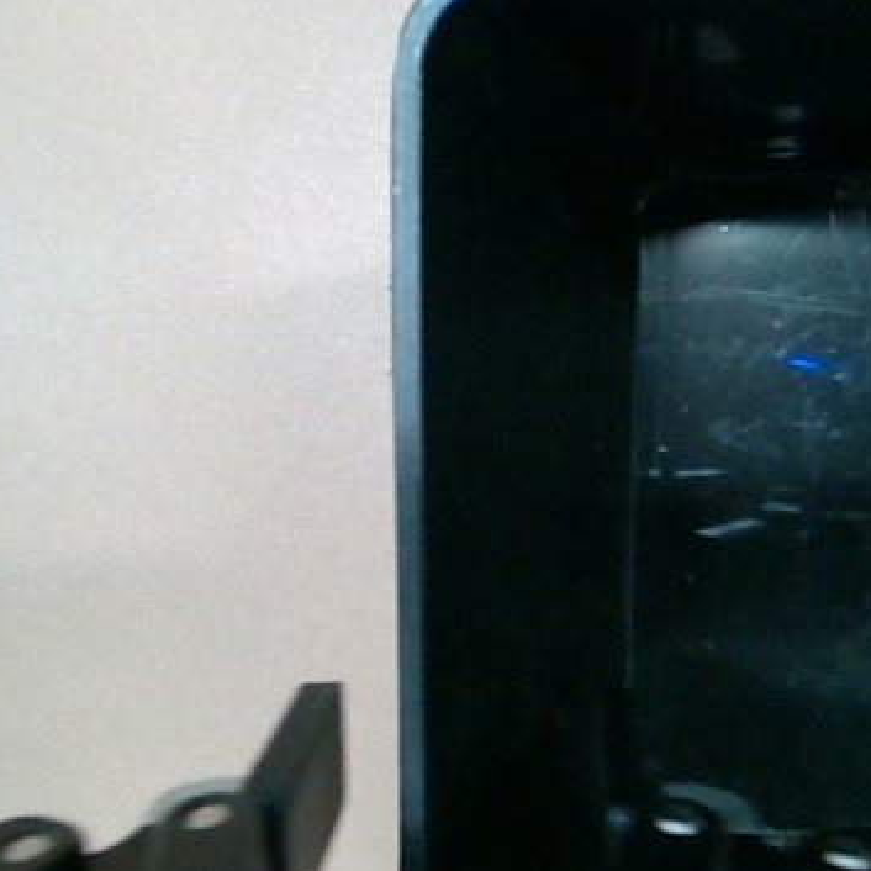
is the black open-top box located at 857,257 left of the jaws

No

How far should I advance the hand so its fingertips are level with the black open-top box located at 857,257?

I'd say 4.0 centimeters.

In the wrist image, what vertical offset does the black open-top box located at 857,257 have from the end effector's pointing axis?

Estimate: 8.4 centimeters up.

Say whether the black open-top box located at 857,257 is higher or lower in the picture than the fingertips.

In the picture, the black open-top box located at 857,257 appears higher than the fingertips.

